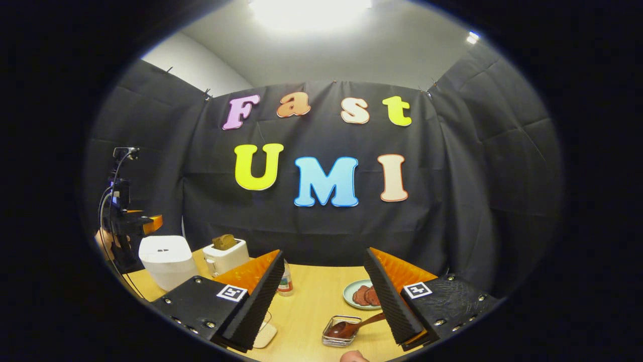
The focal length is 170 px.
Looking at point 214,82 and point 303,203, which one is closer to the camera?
point 303,203

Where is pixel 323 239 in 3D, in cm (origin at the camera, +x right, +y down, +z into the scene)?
(1.5, 35.8, 85.9)

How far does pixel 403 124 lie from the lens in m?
0.93

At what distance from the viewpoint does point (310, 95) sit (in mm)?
1010

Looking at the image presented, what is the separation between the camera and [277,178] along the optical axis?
0.93 m

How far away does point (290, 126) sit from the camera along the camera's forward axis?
97.6 cm

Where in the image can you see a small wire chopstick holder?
(331,342)

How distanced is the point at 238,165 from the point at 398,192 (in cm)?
99.8

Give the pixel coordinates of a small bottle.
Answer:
(284,281)

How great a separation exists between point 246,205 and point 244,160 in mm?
324

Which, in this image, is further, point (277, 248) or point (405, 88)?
point (405, 88)

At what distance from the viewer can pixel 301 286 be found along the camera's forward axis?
529 mm

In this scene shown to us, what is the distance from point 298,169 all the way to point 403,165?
0.63m

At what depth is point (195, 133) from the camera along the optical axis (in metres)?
1.02

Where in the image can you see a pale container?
[264,334]

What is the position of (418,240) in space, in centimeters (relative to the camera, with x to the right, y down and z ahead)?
(57.8, 38.7, 77.9)

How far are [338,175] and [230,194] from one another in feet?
2.26

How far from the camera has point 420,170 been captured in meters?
0.86

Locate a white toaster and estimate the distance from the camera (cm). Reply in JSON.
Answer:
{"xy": [225, 254], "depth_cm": 50.5}

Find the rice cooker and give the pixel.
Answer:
(166, 259)

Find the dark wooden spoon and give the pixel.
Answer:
[351,328]

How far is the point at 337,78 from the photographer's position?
2.30 metres

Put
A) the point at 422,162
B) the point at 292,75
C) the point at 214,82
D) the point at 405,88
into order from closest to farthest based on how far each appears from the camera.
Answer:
the point at 422,162
the point at 405,88
the point at 214,82
the point at 292,75
